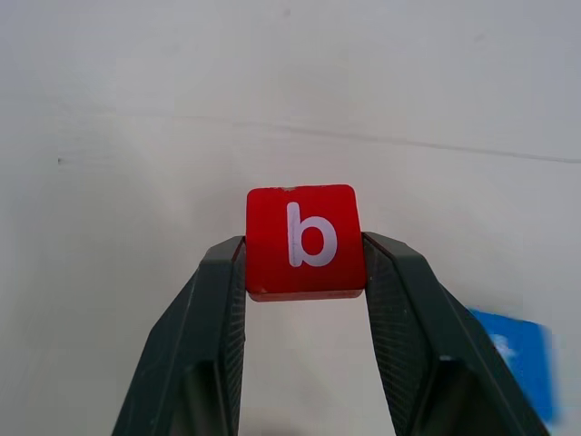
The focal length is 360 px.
Let me know the depth of pixel (392, 252). In centimeters, please.
Answer:
about 7.8 cm
Of pixel (395, 392) and pixel (301, 211), which one is farther from the camera?
Answer:
pixel (301, 211)
What's the distance to pixel (294, 286) from the camera position in centimeters?
Answer:
about 9.2 cm
Does pixel (380, 346) sit beyond the 3 cm mark from the camera?
Answer:
yes
Determine whether pixel (235, 361) or pixel (373, 351) is closer to the camera.
Answer:
pixel (235, 361)
Pixel (301, 211) to pixel (392, 252), how far in centimeters?
Answer:
about 3.1 cm
